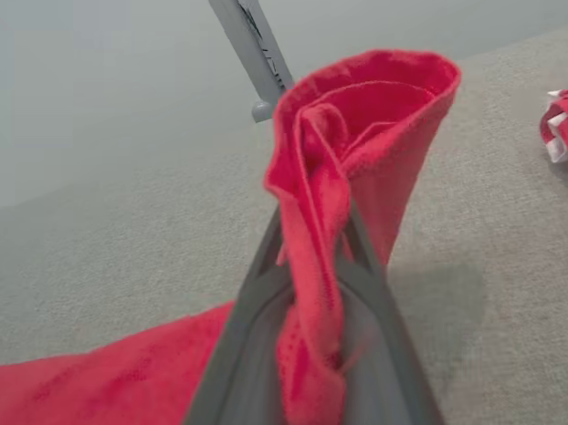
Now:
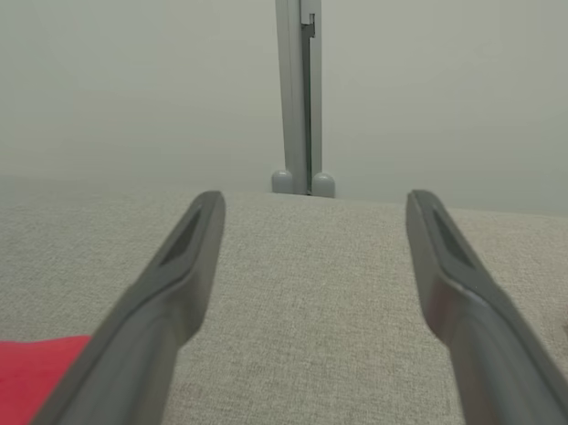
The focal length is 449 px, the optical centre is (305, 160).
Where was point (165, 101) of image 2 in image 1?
[119, 80]
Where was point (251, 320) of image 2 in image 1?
[210, 269]
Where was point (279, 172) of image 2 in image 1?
[257, 106]
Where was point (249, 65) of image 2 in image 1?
[179, 8]
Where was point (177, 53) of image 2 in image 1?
[105, 27]
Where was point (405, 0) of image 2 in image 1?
out of view
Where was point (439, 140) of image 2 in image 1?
[401, 7]
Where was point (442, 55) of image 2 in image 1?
out of view
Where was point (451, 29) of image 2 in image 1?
out of view
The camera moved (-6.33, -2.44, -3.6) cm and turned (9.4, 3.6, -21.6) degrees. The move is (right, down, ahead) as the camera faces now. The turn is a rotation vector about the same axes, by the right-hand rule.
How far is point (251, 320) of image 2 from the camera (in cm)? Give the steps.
Match in image 1: (210, 269)
Lens distortion: small
With the camera's turn undone = (210, 269) rotated by (-9.4, -3.6, 21.6) degrees = (125, 300)
Disparity in x = 125 − 251 = -126 px
Pixels from centre = 125 − 305 = -180 px
Depth = (focal length × move right − pixels from centre × move ahead) / disparity = (449 × (-6.33) − (-180) × (-3.6)) / (-126) = (-2842.17 − 648) / (-126) = -3490.17 / (-126) = 27.7 cm
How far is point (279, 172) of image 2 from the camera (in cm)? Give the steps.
Match in image 1: (257, 106)
Lens distortion: small
With the camera's turn undone = (257, 106) rotated by (-9.4, -3.6, 21.6) degrees = (239, 159)
Disparity in x = 239 − 279 = -40 px
Pixels from centre = 239 − 305 = -66 px
Depth = (focal length × move right − pixels from centre × move ahead) / disparity = (449 × (-6.33) − (-66) × (-3.6)) / (-40) = (-2842.17 − 237.6) / (-40) = -3079.77 / (-40) = 77.0 cm
